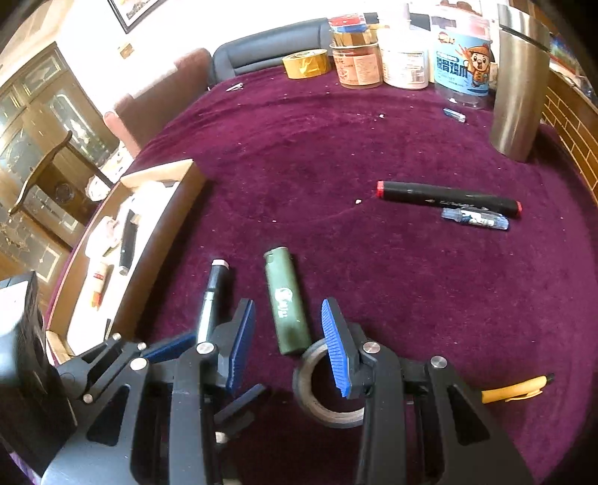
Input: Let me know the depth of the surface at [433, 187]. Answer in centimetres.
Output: About 16 centimetres
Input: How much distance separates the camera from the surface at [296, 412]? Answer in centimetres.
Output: About 12 centimetres
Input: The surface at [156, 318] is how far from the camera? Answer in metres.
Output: About 0.18 metres
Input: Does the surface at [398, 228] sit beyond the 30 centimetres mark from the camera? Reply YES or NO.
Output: NO
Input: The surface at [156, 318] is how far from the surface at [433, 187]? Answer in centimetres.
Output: About 27 centimetres
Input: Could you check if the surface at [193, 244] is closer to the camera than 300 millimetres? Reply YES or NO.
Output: YES
